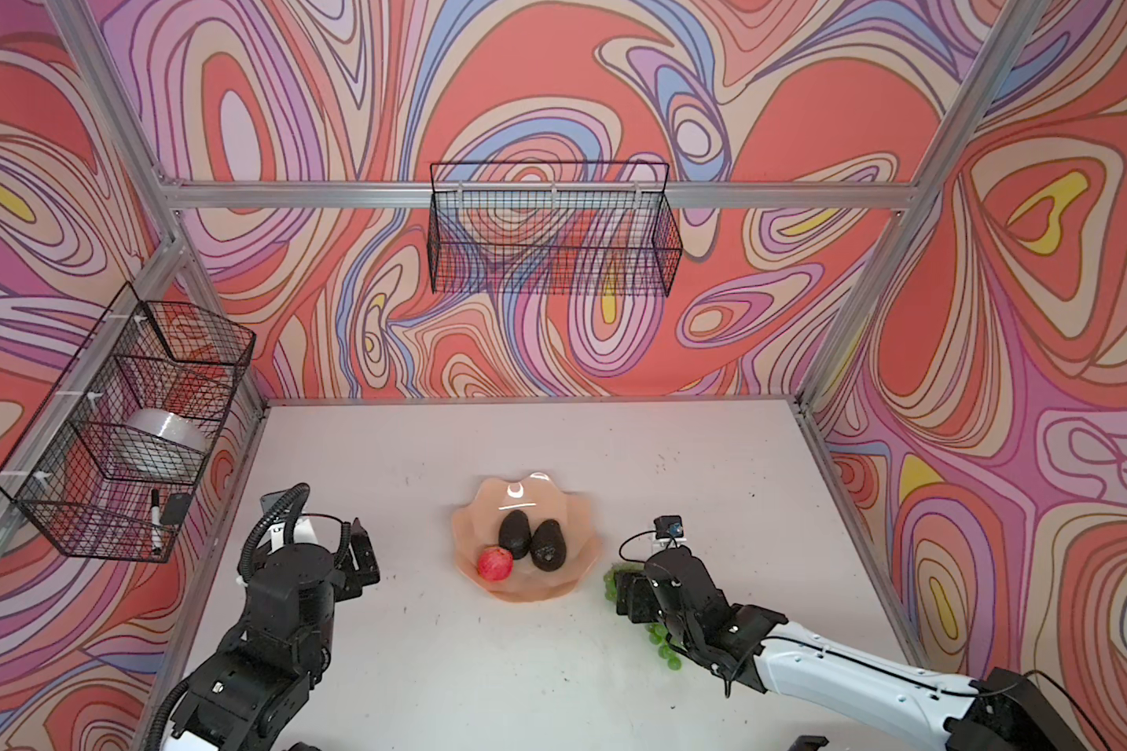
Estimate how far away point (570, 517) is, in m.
1.02
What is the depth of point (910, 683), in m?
0.49
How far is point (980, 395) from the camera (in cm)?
81.9
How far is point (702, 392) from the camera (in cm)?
128.2
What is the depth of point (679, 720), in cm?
83.9
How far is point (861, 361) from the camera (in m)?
1.11
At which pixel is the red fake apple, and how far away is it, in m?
(494, 563), 0.917 m
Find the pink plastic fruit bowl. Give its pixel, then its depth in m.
(530, 537), 0.975 m
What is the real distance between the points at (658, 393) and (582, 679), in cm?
66.9
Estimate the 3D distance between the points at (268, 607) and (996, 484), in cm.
93.1
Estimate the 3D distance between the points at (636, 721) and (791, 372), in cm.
82.5
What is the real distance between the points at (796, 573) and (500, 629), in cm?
51.5
